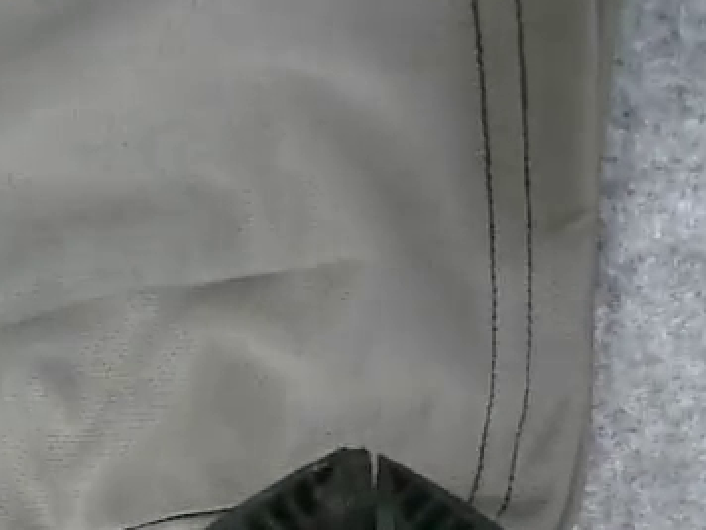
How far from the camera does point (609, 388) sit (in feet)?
0.61

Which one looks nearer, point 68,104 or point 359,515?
point 359,515

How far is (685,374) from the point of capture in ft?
0.60

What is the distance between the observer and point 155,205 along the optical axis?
175 millimetres

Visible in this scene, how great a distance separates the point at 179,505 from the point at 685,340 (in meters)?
0.11

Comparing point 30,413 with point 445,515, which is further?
point 30,413

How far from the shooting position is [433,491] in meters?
0.12

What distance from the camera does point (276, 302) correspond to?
16.9 cm

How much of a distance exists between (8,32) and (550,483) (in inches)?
5.27

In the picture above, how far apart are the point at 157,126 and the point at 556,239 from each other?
0.08 meters

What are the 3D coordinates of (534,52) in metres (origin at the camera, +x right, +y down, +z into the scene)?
(0.033, -0.038, 0.164)

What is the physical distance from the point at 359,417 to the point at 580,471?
49 mm

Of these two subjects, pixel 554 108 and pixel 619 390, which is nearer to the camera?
pixel 554 108

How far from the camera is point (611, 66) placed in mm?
166

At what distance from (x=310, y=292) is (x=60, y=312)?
4.8 cm

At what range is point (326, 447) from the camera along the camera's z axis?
17.3 centimetres

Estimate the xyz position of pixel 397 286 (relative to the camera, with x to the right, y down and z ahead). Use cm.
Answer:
(0.9, 0.4, 17.5)

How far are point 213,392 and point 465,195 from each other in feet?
0.20

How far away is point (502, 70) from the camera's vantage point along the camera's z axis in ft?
0.54

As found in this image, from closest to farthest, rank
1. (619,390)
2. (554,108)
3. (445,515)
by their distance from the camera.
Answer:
1. (445,515)
2. (554,108)
3. (619,390)

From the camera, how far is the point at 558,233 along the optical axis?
0.565 feet

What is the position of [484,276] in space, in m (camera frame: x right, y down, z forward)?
(0.026, 0.002, 0.176)

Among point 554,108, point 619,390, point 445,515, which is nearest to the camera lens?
point 445,515
